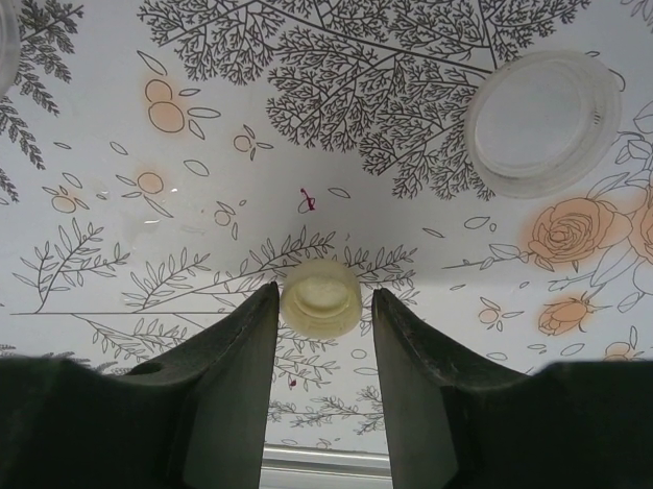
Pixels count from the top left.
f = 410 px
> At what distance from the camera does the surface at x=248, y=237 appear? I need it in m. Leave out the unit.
0.149
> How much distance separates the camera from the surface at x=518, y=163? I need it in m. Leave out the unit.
0.130
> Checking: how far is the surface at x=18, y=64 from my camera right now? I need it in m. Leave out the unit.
0.122
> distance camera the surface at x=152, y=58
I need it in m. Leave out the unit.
0.120
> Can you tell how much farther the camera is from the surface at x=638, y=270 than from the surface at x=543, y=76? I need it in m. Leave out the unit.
0.035
